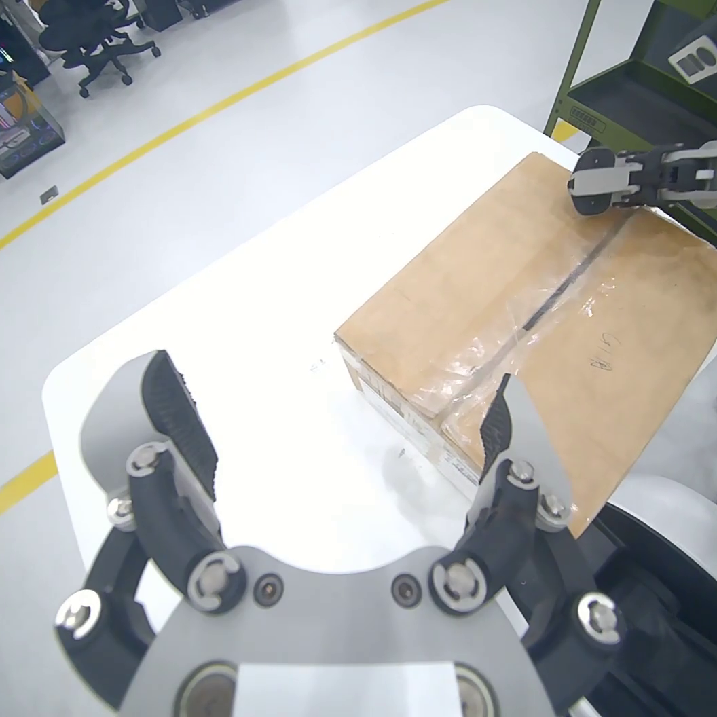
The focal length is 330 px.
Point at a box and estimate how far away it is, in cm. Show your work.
Pixel: (550, 318)
Edges: (423, 250), (664, 419)
Size in the image = sqrt((664 - 423)^2 + (419 - 250)^2) = 294 px
Physical size: about 24.1 cm
Depth = focal length * physical size / size in the image = 330 * 24.1 / 294 = 27.1 cm
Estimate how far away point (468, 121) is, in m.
0.61
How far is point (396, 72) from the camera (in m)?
1.81
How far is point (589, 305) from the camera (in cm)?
27.2
